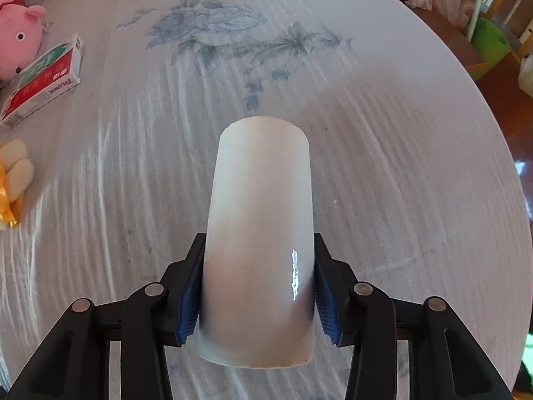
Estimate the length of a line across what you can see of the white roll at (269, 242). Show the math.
Real size ≈ 4.3 cm
Endpoints: (205, 242), (314, 242)
Size in pixels = 314 - 205 = 109 px
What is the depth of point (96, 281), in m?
0.127
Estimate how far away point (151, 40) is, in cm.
19.9
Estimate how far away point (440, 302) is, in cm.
6.1
